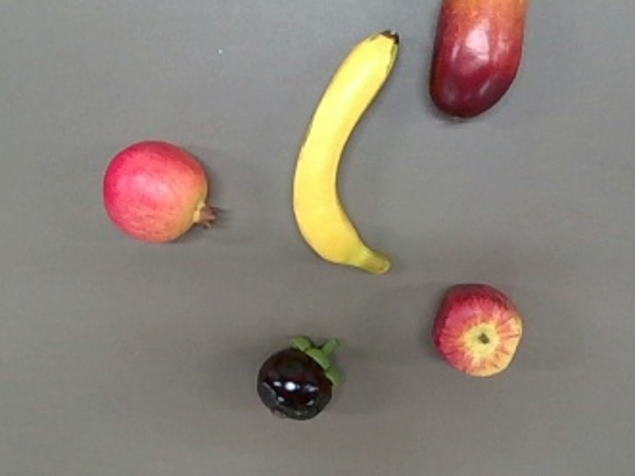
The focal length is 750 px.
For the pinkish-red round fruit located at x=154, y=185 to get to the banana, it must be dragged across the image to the right.
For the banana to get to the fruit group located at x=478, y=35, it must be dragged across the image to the right.
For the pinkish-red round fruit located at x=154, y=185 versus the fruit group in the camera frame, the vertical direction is down.
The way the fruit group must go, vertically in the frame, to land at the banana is down.
